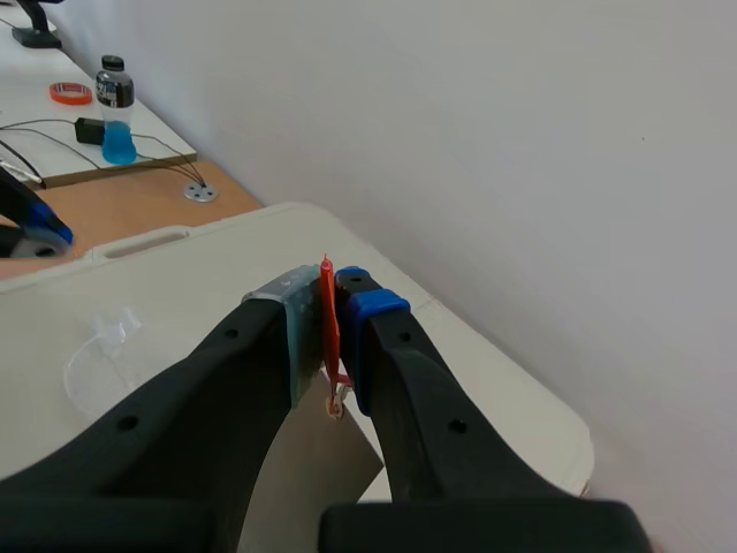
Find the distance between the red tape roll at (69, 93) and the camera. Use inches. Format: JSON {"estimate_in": 44.5}
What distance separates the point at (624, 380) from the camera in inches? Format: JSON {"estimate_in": 25.4}
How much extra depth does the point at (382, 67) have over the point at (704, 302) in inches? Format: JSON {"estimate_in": 6.6}
